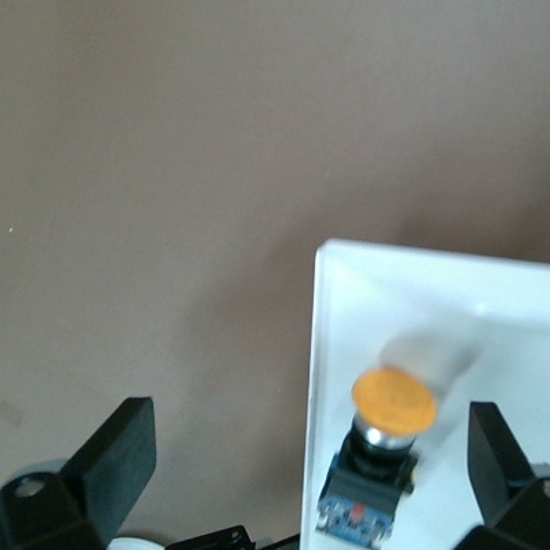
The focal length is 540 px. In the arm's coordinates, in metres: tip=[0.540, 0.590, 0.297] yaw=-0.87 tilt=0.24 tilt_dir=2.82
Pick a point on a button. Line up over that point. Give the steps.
Button: pixel (382, 440)
Spot straight below the gripper: (359, 316)
Gap right in the picture ~ 0.012 m
Gap up in the picture ~ -0.053 m
Picture right, in the arm's axes = (cos(yaw), sin(yaw)) = (cos(-0.87), sin(-0.87)) = (0.645, -0.764)
Picture up, in the arm's axes = (-sin(yaw), cos(yaw)) = (0.764, 0.645)
Move = gap right * picture right + gap up * picture up = 0.012 * (0.645, -0.764) + (-0.053) * (0.764, 0.645) = (-0.033, -0.043) m
Target = tip + move = (0.540, 0.590) + (-0.033, -0.043) = (0.507, 0.547) m
Length of the move = sqrt((-0.033)**2 + (-0.043)**2) = 0.054 m
Lined up before moving (within 0.02 m)? 0.054 >= 0.02, so no
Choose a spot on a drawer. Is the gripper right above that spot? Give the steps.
Drawer: pixel (528, 329)
Spot straight below the gripper: (359, 316)
Gap right in the picture ~ 0.070 m
Gap up in the picture ~ 0.004 m
Picture right, in the arm's axes = (cos(yaw), sin(yaw)) = (cos(-0.87), sin(-0.87)) = (0.645, -0.764)
Picture up, in the arm's axes = (-sin(yaw), cos(yaw)) = (0.764, 0.645)
Move = gap right * picture right + gap up * picture up = 0.070 * (0.645, -0.764) + 0.004 * (0.764, 0.645) = (0.048, -0.051) m
Target = tip + move = (0.540, 0.590) + (0.048, -0.051) = (0.588, 0.539) m
Length of the move = sqrt(0.048**2 + (-0.051)**2) = 0.070 m
Lined up (within 0.02 m)? 0.070 >= 0.02, so no
